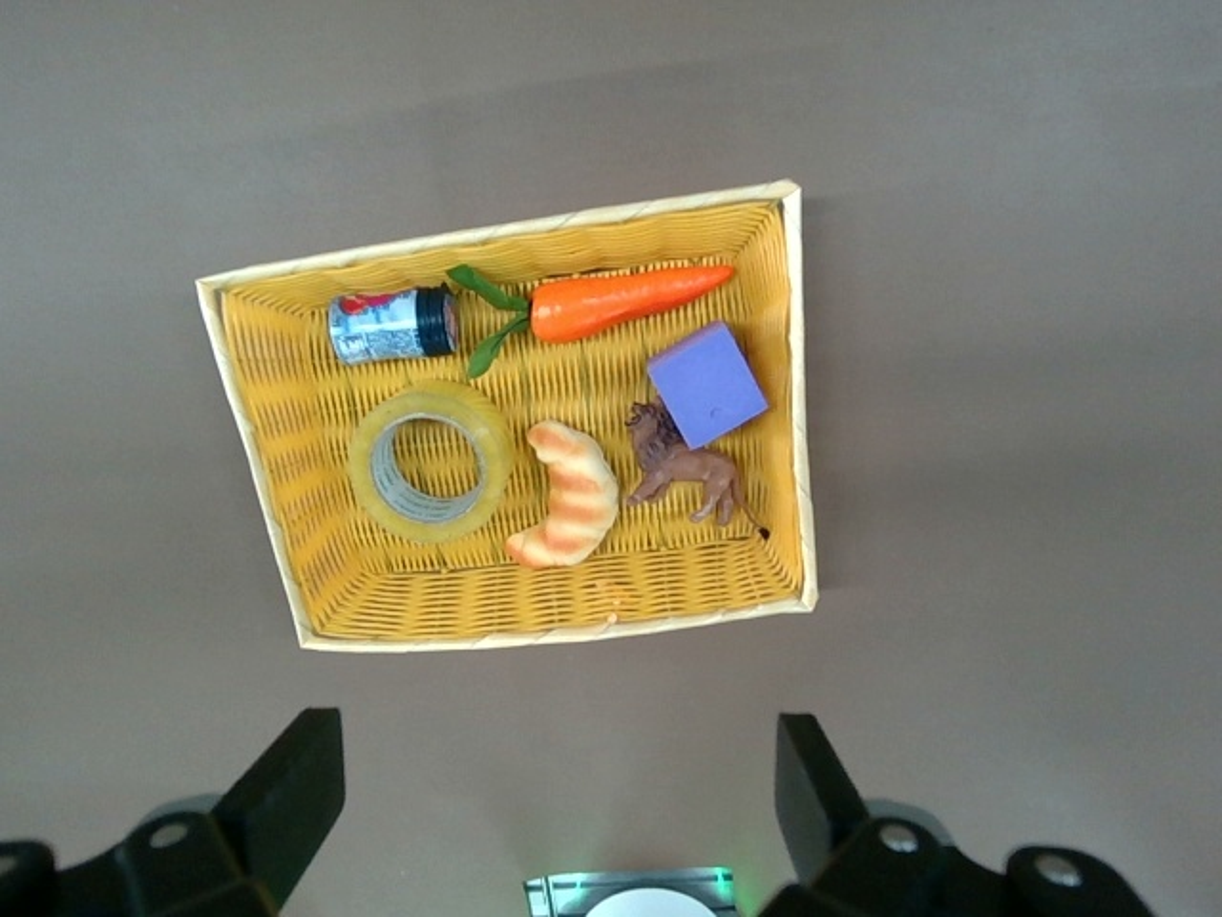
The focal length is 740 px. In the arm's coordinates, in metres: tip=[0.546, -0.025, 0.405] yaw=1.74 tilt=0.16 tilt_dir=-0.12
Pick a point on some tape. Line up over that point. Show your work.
Tape: pixel (405, 511)
Going straight down, the gripper lands at: (620, 396)
Gap right in the image ≈ -0.156 m
Gap up in the image ≈ -0.077 m
Image right, in the arm's axes = (cos(yaw), sin(yaw)) = (cos(1.74), sin(1.74)) = (-0.168, 0.986)
Image up, in the arm's axes = (-sin(yaw), cos(yaw)) = (-0.986, -0.168)
Move = gap right × image right + gap up × image up = -0.156 × (-0.168, 0.986) + (-0.077) × (-0.986, -0.168) = (0.102, -0.141) m
Target = tip + move = (0.546, -0.025) + (0.102, -0.141) = (0.648, -0.166) m
Distance to move = √(0.102² + (-0.141)²) = 0.174 m
Lined up already (within 0.02 m)? 0.174 ≥ 0.02, so no
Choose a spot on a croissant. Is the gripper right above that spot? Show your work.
Croissant: pixel (583, 501)
Going straight down, the gripper lands at: (620, 396)
Gap right in the image ≈ -0.026 m
Gap up in the image ≈ -0.072 m
Image right, in the arm's axes = (cos(yaw), sin(yaw)) = (cos(1.74), sin(1.74)) = (-0.168, 0.986)
Image up, in the arm's axes = (-sin(yaw), cos(yaw)) = (-0.986, -0.168)
Move = gap right × image right + gap up × image up = -0.026 × (-0.168, 0.986) + (-0.072) × (-0.986, -0.168) = (0.075, -0.014) m
Target = tip + move = (0.546, -0.025) + (0.075, -0.014) = (0.621, -0.039) m
Distance to move = √(0.075² + (-0.014)²) = 0.076 m
Lined up (within 0.02 m)? 0.076 ≥ 0.02, so no
